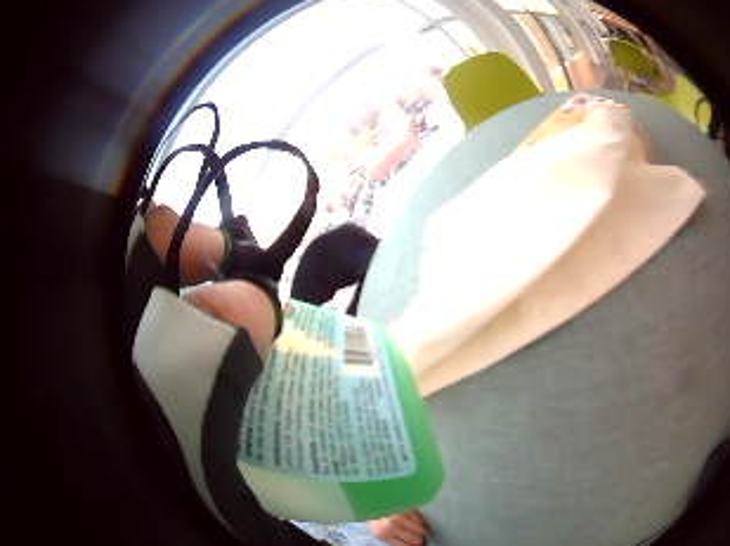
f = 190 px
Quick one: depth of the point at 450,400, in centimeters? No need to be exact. about 18 centimeters
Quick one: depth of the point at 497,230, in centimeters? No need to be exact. about 16 centimeters
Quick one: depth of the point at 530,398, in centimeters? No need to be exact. about 10 centimeters
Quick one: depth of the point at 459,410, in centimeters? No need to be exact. about 16 centimeters
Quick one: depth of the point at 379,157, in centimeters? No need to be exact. about 246 centimeters
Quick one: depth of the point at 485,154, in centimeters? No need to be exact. about 26 centimeters
